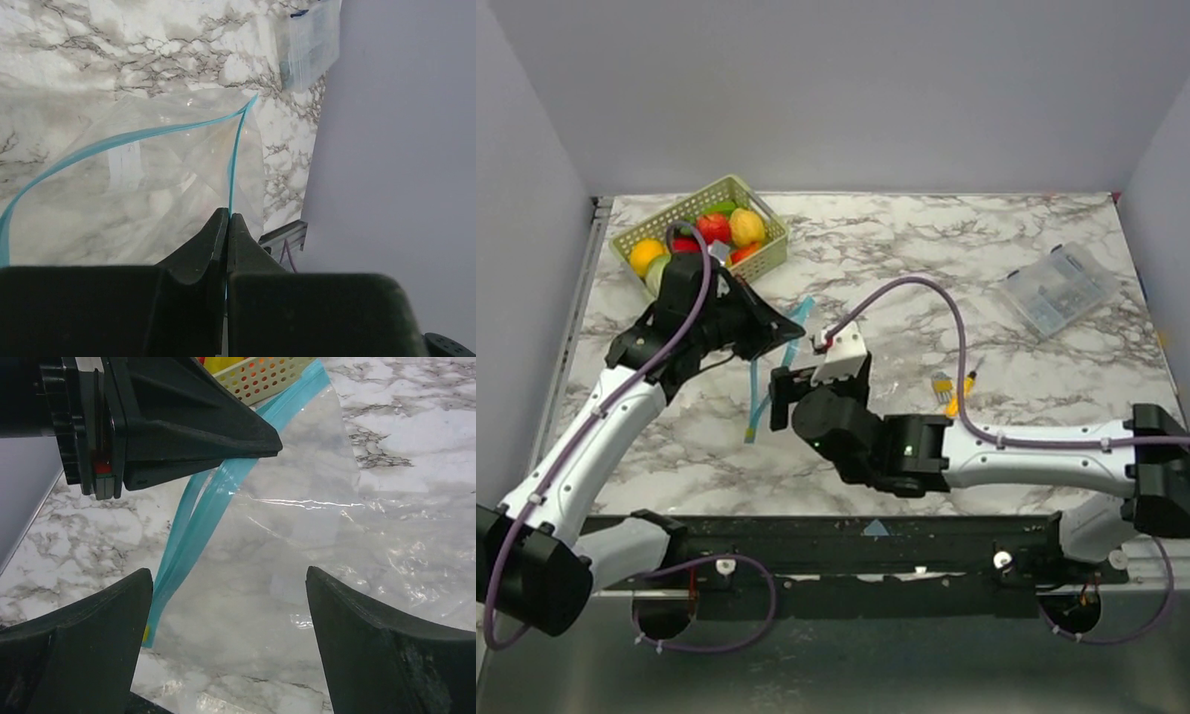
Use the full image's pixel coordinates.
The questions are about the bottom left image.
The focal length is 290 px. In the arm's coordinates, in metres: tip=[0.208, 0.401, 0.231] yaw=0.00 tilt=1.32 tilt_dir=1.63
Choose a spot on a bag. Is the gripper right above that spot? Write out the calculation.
Bag: pixel (298, 558)
Going straight down, the gripper lands at: (281, 630)
Error right in the image ≈ 0.027 m
Error up in the image ≈ 0.085 m
Image right, in the arm's axes = (cos(yaw), sin(yaw)) = (cos(0.00), sin(0.00)) = (1.000, 0.000)
Image up, in the arm's axes = (-sin(yaw), cos(yaw)) = (0.000, 1.000)
Move = error right · image right + error up · image up = 0.027 · (1.000, 0.000) + 0.085 · (0.000, 1.000) = (0.027, 0.085) m
New position = tip + move = (0.208, 0.401) + (0.027, 0.085) = (0.235, 0.486) m
Length of the move = √(0.027² + 0.085²) = 0.089 m
Lined up (within 0.02 m)? 0.089 ≥ 0.02, so no
